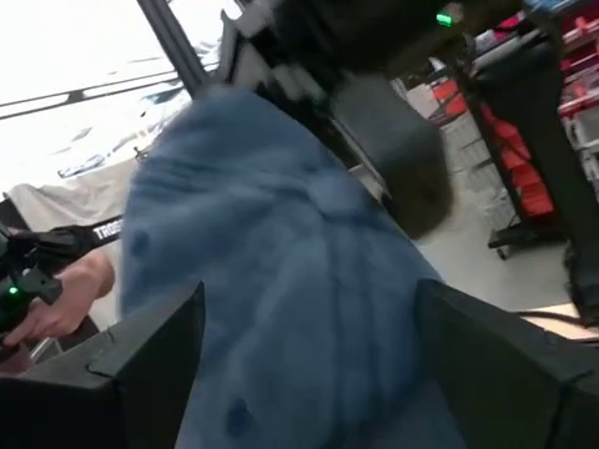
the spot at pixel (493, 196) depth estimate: 2711 millimeters
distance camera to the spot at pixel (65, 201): 2110 millimeters
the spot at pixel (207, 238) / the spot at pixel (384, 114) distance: 69 millimeters
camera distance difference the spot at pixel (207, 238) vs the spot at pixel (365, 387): 23 millimeters
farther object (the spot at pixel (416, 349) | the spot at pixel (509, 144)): the spot at pixel (509, 144)
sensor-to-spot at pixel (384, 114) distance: 111 millimeters
